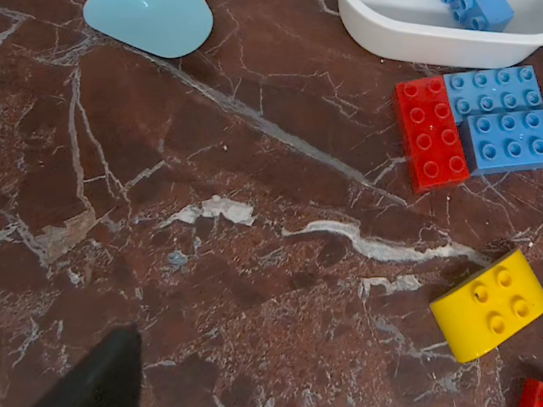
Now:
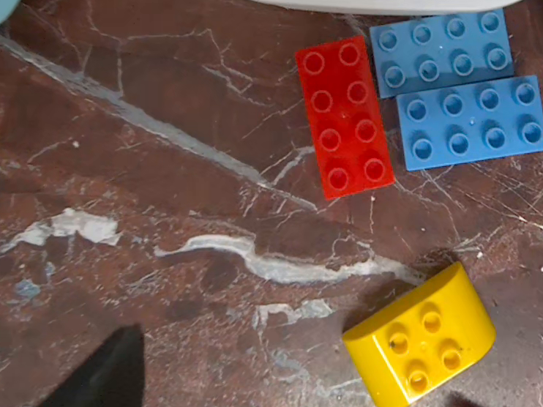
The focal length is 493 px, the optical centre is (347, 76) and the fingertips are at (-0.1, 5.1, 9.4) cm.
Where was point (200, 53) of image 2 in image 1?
[320, 88]
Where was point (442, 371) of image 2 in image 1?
[516, 319]
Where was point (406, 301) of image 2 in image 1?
[480, 272]
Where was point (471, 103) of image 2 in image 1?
[519, 124]
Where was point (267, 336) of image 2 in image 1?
[369, 304]
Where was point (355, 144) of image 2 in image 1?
[441, 146]
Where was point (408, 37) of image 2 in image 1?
[471, 82]
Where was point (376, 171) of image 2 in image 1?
[458, 165]
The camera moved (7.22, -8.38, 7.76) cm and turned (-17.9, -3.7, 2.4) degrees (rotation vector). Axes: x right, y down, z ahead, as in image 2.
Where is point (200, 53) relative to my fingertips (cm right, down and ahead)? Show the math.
Same point in image 1: (320, 88)
Lens distortion: small
Without the rotation = (320, 88) rotated by (17.9, 3.7, -2.4) degrees = (349, -69)
Disparity in x = 349 − 200 = 149 px
Pixels from centre = 349 − 347 = 2 px
Depth = (focal length × move right − pixels from centre × move ahead) ÷ disparity = (493 × 7.22 − 2 × 7.76) ÷ 149 = (3559.46 − 15.52) ÷ 149 = 3543.94 ÷ 149 = 23.8 cm
Right of the camera = (x − centre x) × depth ÷ focal length = (200 − 347) × 23.8 ÷ 493 = -7.1 cm
Down from the camera = (y − centre y) × depth ÷ focal length = (53 − 76) × 23.8 ÷ 493 = -1.1 cm
Offset = (right, down, depth) − fingertips = (-7.1, -1.1, 23.8) − (-0.1, 5.1, 9.4) = (-7.0, -6.2, 14.4) cm
Between the fingers? no
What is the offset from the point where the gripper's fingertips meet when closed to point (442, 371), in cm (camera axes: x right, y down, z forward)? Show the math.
Same point in image 1: (516, 319)
Lens distortion: small
Without the rotation = (516, 319) rotated by (17.9, 3.7, -2.4) degrees = (541, 145)
Disparity in y = 145 − 371 = -226 px
Pixels from centre = 145 − 76 = 69 px
Depth = (focal length × move down − pixels from centre × move ahead) ÷ disparity = (493 × (-8.38) − 69 × 7.76) ÷ (-226) = (-4131.34 − 535.44) ÷ (-226) = -4666.78 ÷ (-226) = 20.6 cm
Right of the camera ≈ 4.0 cm
Down from the camera ≈ 11.5 cm
Offset = (right, down, depth) − fingertips = (4.0, 11.5, 20.6) − (-0.1, 5.1, 9.4) = (4.1, 6.4, 11.2) cm
Between the fingers? no
